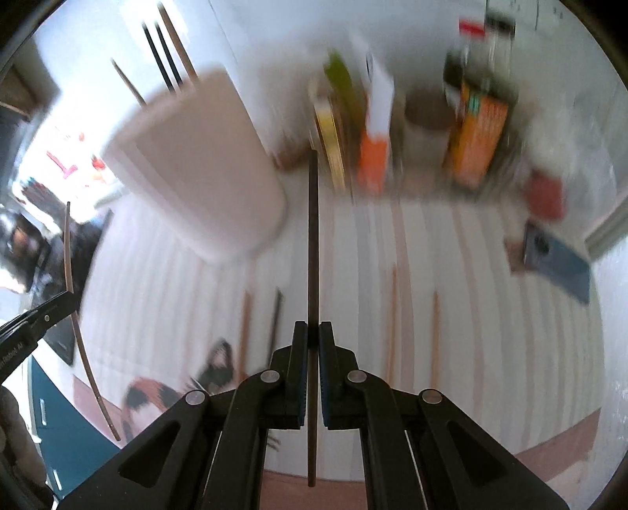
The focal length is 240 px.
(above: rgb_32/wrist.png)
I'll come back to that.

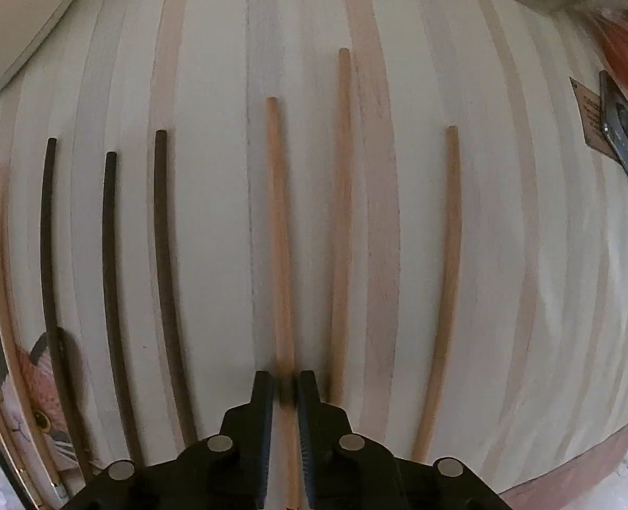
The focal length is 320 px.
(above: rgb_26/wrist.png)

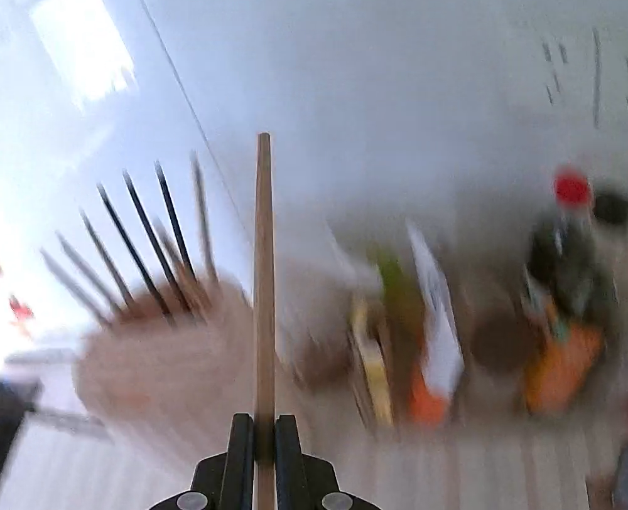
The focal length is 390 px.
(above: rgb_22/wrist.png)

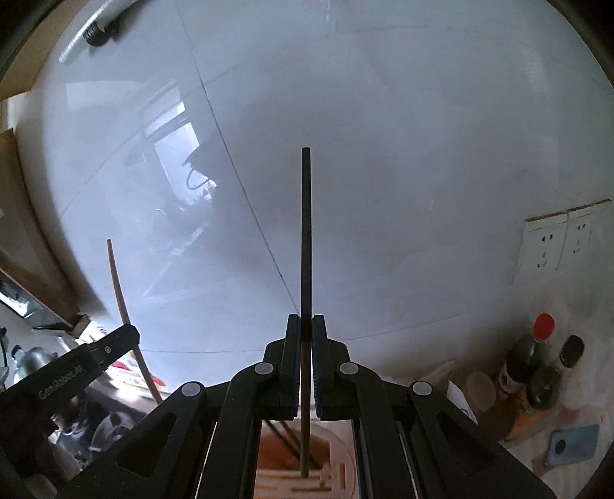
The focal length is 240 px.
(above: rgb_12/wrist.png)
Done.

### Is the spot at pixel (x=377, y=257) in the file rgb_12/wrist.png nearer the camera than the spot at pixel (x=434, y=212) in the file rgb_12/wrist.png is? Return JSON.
{"answer": false}

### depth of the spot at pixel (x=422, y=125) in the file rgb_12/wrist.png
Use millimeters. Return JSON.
{"answer_mm": 158}

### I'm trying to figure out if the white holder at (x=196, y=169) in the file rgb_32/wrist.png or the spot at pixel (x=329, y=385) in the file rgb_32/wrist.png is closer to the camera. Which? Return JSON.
{"answer": "spot at pixel (x=329, y=385) in the file rgb_32/wrist.png"}

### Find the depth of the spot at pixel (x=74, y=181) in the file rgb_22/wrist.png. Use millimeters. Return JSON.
{"answer_mm": 361}

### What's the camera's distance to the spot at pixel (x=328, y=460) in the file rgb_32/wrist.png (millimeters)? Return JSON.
{"answer_mm": 168}

